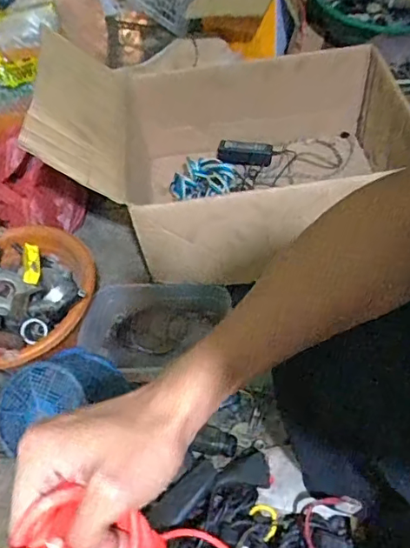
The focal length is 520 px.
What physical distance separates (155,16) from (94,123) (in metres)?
0.78

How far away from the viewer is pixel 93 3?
67.61 inches

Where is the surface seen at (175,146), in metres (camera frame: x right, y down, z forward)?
(-0.065, -0.277, 1.145)

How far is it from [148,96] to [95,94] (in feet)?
0.43

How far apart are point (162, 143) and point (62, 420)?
92.2 centimetres

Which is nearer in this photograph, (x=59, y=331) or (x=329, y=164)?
(x=59, y=331)

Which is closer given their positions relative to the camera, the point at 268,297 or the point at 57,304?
the point at 268,297

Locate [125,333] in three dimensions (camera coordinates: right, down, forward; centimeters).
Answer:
(-13.8, 10.3, 91.1)

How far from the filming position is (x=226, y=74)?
96.1 cm

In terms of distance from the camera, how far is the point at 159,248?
2.796 ft

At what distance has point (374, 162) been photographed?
1073mm

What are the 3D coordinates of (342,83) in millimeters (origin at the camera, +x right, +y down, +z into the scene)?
(270, -374, 1025)

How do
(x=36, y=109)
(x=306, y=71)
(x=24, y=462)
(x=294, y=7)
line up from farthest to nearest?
(x=294, y=7)
(x=306, y=71)
(x=36, y=109)
(x=24, y=462)

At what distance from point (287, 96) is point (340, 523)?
0.76 m

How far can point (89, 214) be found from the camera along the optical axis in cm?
112.7

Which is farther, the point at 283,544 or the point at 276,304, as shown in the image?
the point at 283,544

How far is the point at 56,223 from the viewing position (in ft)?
3.30

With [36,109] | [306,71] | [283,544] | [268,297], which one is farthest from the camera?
[306,71]

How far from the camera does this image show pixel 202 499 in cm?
74.8

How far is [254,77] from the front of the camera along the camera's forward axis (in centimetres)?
97.9

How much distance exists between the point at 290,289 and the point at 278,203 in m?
0.45

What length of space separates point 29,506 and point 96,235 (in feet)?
2.82

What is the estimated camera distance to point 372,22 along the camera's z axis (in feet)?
4.09
